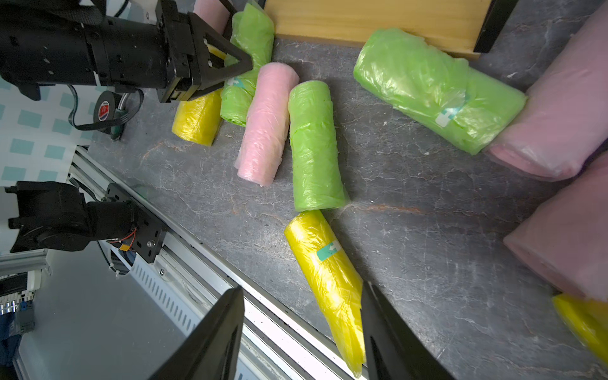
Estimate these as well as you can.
From where the picture was taken, the pale pink roll at (267, 128) is about 26.4 centimetres away.
The hand is nearer to either the yellow roll at (332, 276) or the lime green plastic roll at (252, 37), and that one is the yellow roll.
Aiming the tool tip at the pale pink roll at (267, 128) without moving forward requires 4.2 centimetres to the left and 2.7 centimetres up.
